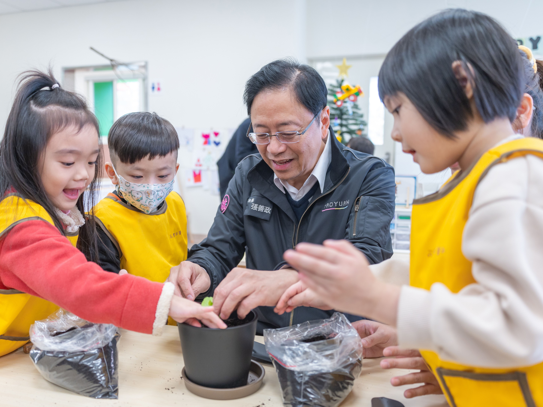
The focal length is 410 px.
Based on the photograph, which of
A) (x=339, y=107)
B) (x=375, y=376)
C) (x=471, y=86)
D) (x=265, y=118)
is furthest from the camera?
(x=339, y=107)

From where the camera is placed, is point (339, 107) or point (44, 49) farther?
point (44, 49)

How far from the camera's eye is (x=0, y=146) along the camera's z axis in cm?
101

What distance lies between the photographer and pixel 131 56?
16.8 feet

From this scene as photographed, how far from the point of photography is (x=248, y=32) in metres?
4.74

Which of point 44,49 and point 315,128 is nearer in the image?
point 315,128

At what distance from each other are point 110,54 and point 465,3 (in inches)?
166

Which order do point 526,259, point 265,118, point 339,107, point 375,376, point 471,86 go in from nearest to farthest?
point 526,259
point 471,86
point 375,376
point 265,118
point 339,107

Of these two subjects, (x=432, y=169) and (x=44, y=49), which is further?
(x=44, y=49)

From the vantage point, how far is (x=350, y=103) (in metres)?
4.46

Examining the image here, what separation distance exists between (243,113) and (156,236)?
11.5 ft

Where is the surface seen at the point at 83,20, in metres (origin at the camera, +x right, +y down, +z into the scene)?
(-2.43, -2.36, 5.25)

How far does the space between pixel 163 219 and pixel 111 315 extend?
2.57 feet

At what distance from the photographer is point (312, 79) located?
135 cm

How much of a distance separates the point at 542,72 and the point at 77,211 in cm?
140

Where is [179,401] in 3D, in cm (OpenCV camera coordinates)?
(-17, 37, 77)

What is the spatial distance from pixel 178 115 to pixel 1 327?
14.5ft

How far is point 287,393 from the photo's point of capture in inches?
29.6

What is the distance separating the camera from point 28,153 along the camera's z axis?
974 mm

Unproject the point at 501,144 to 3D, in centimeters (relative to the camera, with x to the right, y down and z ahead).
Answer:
(34, -9, 63)

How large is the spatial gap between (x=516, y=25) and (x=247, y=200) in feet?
14.6

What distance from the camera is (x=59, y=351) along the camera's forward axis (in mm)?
783

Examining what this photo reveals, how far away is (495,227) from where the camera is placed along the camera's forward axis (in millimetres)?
537
